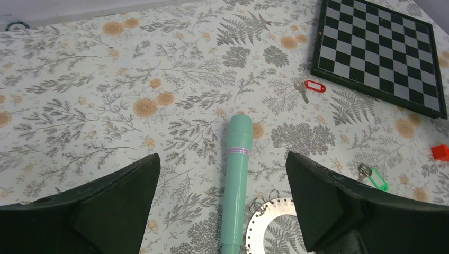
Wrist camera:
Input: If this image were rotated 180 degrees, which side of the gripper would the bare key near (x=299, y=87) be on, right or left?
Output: Left.
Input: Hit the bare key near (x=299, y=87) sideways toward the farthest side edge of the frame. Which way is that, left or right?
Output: Left.
